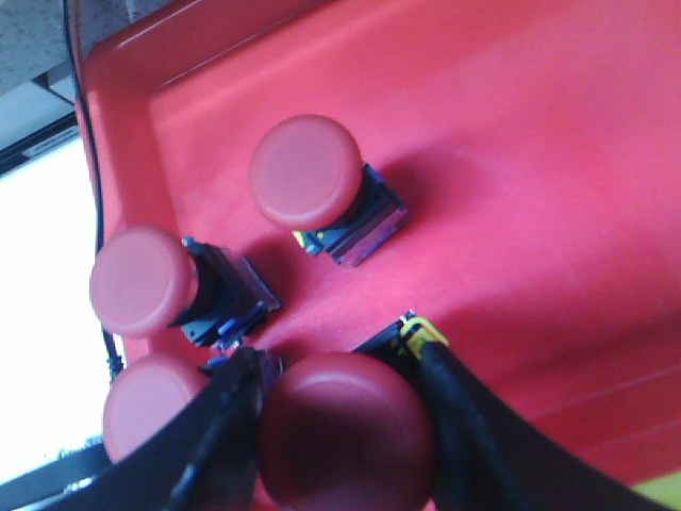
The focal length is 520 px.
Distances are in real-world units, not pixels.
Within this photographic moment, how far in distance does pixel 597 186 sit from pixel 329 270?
11.8 cm

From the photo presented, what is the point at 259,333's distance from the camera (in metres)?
0.243

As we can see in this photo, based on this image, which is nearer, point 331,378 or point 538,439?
point 538,439

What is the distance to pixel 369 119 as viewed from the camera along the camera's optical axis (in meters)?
0.250

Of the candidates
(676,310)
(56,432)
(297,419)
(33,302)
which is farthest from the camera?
(33,302)

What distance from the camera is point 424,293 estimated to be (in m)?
0.225

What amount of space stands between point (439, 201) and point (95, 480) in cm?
18.7

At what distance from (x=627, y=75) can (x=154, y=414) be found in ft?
0.733

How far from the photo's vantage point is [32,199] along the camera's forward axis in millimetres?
307

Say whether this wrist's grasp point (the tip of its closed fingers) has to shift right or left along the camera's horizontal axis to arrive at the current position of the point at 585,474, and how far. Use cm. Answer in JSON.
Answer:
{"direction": "right", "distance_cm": 2.9}

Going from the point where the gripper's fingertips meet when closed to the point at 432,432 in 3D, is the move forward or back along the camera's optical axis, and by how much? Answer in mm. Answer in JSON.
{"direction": "back", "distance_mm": 20}

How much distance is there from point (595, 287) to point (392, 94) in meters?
0.124

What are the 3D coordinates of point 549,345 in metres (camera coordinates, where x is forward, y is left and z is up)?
(0.206, -0.083, -0.040)

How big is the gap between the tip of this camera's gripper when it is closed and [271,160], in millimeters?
85

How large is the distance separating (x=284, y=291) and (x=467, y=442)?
0.171m

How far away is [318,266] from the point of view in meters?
0.242

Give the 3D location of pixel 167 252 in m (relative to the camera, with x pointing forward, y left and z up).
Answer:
(0.177, 0.057, -0.003)

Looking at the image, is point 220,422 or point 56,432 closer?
point 220,422

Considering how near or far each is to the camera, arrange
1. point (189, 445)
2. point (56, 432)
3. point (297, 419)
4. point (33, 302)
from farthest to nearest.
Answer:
point (33, 302), point (56, 432), point (297, 419), point (189, 445)

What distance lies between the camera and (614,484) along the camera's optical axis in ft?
0.212

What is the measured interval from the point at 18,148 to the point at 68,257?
0.261 feet

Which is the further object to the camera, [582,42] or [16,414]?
[16,414]

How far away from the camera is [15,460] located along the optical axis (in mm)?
271

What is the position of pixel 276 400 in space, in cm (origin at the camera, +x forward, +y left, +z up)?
(10.1, 1.2, -3.0)

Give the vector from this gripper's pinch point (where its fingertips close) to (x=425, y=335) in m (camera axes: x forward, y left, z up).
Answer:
(0.007, -0.018, 0.010)

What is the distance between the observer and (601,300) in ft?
0.670

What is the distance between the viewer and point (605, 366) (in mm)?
198
